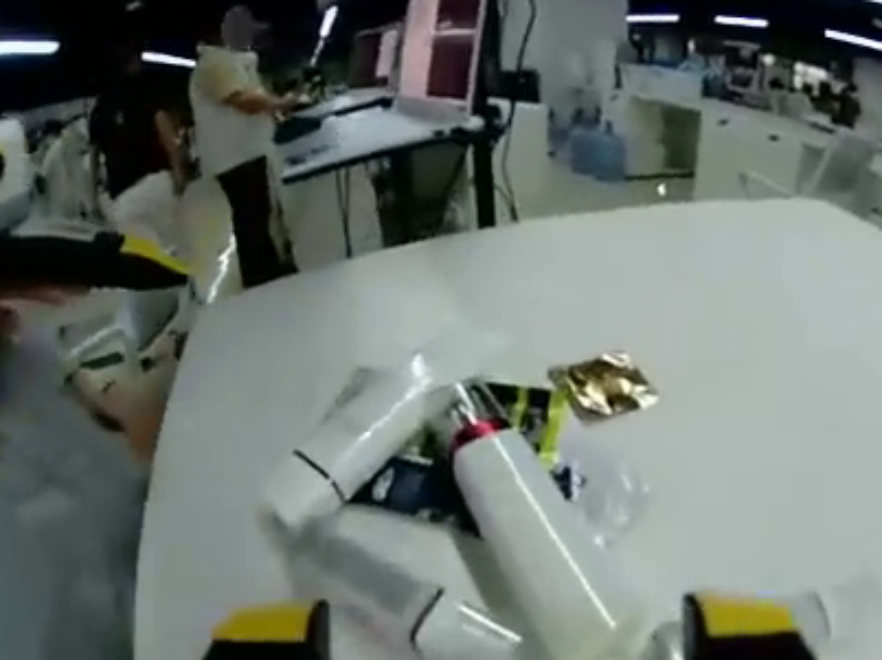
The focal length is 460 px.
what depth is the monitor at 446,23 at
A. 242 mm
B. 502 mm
B
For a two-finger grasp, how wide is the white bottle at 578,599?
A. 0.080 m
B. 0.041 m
B
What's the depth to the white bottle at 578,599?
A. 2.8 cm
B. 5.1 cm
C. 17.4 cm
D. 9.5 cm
C
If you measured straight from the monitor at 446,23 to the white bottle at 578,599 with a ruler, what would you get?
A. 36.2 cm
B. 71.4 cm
B
